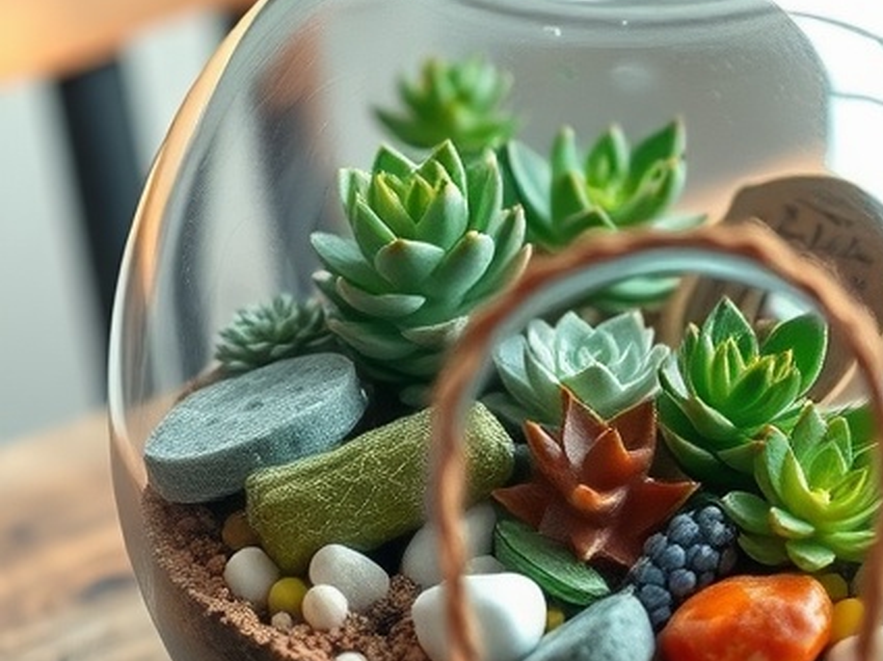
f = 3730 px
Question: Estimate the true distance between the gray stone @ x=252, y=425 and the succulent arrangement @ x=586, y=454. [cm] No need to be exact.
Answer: 8 cm or so.

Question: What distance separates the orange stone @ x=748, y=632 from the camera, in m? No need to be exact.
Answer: The orange stone @ x=748, y=632 sits about 0.78 m away.

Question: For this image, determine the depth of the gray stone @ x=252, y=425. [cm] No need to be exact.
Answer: The gray stone @ x=252, y=425 sits about 82 cm away.

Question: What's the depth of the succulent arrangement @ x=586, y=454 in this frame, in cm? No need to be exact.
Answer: It's about 80 cm away.

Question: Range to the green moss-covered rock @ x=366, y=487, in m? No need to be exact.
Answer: Roughly 0.80 m from the viewpoint.

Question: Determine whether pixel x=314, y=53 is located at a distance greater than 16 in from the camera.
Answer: yes

